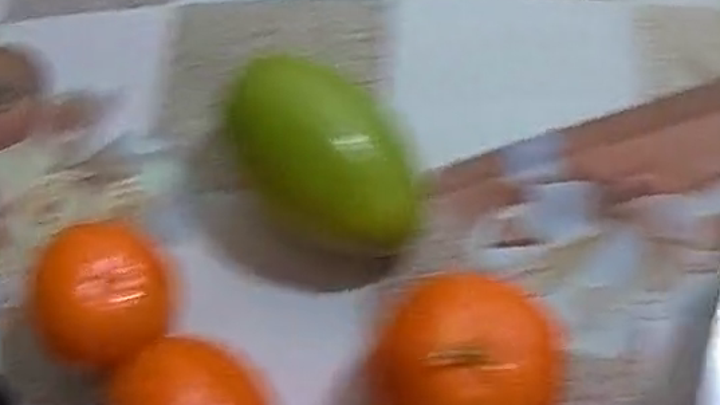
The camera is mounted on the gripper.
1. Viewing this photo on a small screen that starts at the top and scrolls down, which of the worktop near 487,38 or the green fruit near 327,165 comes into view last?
the green fruit
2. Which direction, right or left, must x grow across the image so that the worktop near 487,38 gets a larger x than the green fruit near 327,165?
right
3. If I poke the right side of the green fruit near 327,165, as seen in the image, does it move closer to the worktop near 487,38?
no
